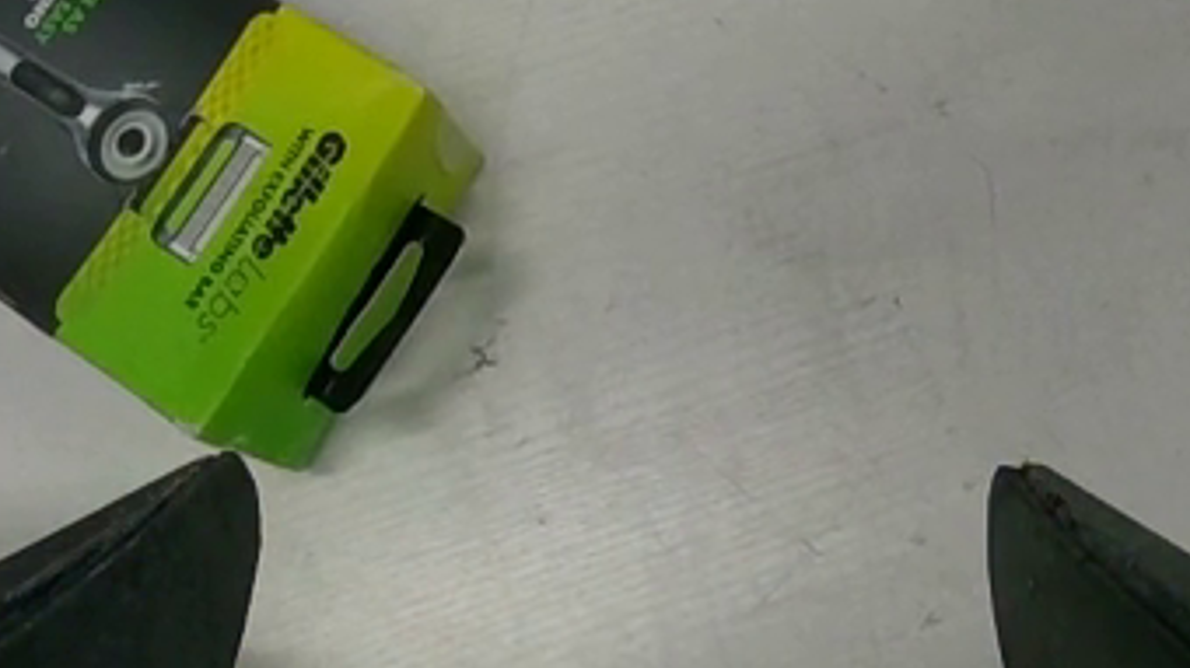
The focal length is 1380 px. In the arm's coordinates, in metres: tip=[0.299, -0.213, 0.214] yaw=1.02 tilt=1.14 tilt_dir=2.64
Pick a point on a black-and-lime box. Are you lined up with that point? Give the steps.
Black-and-lime box: pixel (155, 155)
Where the gripper would land if it went straight down: (746, 594)
Gap right in the picture ≈ -0.135 m
Gap up in the picture ≈ 0.098 m
Picture right, in the arm's axes = (cos(yaw), sin(yaw)) = (cos(1.02), sin(1.02)) = (0.523, 0.852)
Picture up, in the arm's axes = (-sin(yaw), cos(yaw)) = (-0.852, 0.523)
Move = gap right * picture right + gap up * picture up = -0.135 * (0.523, 0.852) + 0.098 * (-0.852, 0.523) = (-0.154, -0.064) m
Target = tip + move = (0.299, -0.213) + (-0.154, -0.064) = (0.145, -0.277) m
Length of the move = sqrt((-0.154)^2 + (-0.064)^2) = 0.167 m
Lined up (within 0.02 m)? 0.167 >= 0.02, so no
